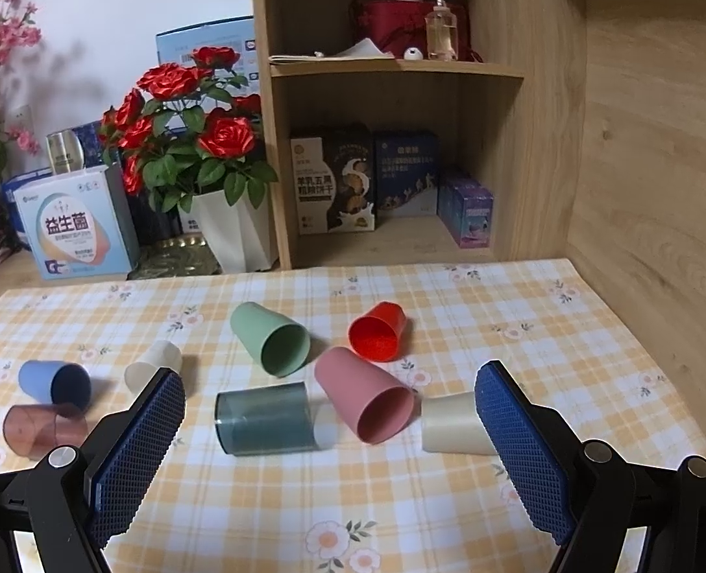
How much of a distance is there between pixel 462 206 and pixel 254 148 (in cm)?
42.4

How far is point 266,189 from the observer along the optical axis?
0.644 metres

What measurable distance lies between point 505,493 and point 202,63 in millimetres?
710

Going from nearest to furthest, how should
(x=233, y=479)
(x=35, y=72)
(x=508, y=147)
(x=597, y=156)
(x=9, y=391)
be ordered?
(x=233, y=479), (x=9, y=391), (x=597, y=156), (x=508, y=147), (x=35, y=72)

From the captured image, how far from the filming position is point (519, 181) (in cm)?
64.6

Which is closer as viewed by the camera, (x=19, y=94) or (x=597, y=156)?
(x=597, y=156)

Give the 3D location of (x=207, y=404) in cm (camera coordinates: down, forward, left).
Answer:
(14.3, 44.1, 17.1)

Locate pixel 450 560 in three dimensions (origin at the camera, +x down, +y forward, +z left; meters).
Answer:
(0.236, 0.280, -0.087)

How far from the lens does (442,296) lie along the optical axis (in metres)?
0.630

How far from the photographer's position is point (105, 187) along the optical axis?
0.673 meters

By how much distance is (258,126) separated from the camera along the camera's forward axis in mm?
615

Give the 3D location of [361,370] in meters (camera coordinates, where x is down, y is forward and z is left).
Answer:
(0.086, 0.404, -0.009)

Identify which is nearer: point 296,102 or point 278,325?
point 278,325

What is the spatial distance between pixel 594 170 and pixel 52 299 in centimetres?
104.8

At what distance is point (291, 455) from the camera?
15.14 inches

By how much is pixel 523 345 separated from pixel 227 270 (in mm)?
539

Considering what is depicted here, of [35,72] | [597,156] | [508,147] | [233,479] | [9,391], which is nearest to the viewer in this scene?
[233,479]

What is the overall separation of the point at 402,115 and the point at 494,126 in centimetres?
26.7

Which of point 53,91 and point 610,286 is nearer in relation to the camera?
point 610,286

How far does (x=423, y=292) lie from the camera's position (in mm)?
644

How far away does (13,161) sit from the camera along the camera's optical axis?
0.858 meters

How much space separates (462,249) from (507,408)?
75.0cm

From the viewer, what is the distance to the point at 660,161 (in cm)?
41.5
